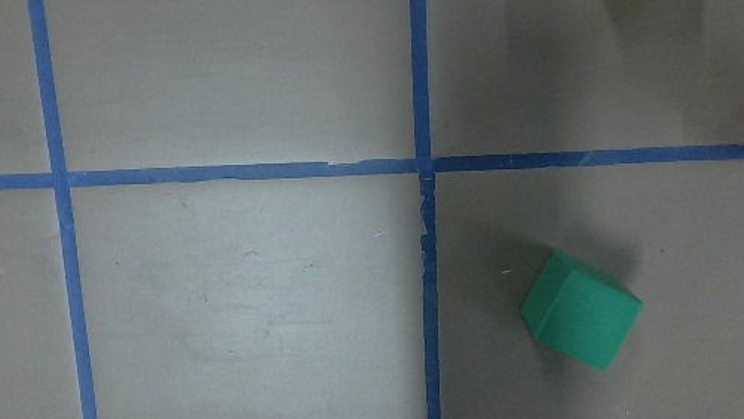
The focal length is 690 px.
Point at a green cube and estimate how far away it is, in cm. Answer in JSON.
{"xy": [581, 312], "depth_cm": 41.2}
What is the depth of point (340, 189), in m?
0.450
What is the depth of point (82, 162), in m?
0.449
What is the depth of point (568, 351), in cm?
41.7
